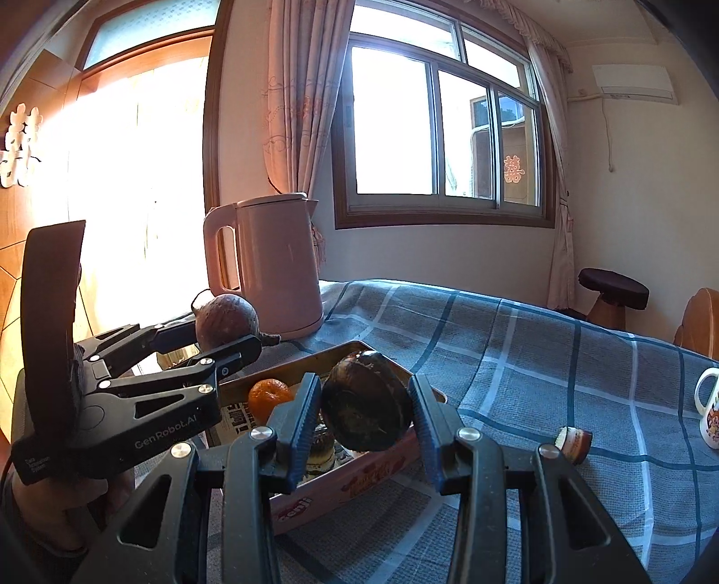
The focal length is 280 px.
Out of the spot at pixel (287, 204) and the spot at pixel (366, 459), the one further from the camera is the spot at pixel (287, 204).
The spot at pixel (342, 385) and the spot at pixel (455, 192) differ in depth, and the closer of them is the spot at pixel (342, 385).
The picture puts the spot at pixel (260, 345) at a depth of 0.173 meters.
